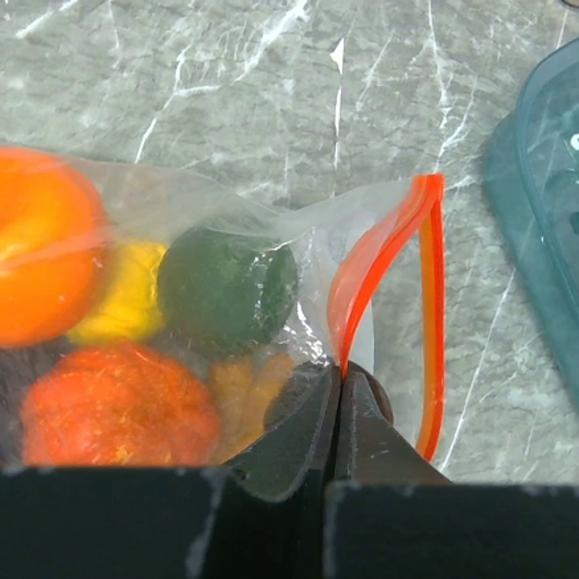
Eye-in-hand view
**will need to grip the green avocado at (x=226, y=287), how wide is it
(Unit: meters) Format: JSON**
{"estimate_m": 0.067}

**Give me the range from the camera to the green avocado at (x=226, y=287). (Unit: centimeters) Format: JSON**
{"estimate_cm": 25.7}

